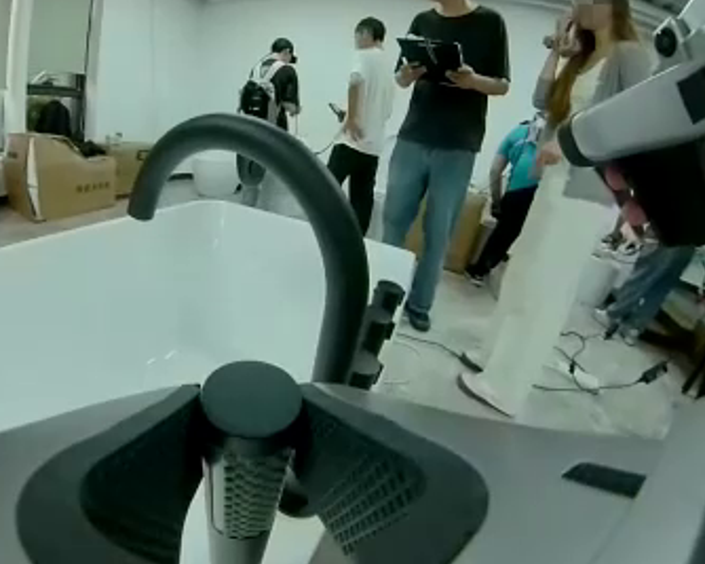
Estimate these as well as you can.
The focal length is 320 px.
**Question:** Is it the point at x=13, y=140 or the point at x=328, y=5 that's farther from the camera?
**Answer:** the point at x=328, y=5

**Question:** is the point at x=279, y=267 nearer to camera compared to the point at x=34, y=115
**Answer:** yes

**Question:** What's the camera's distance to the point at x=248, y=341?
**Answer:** 1.02 m

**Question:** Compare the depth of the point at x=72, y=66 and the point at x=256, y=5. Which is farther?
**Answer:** the point at x=256, y=5

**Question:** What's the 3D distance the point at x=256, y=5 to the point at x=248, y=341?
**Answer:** 3.75 m

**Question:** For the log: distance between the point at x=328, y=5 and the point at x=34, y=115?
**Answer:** 3.14 m

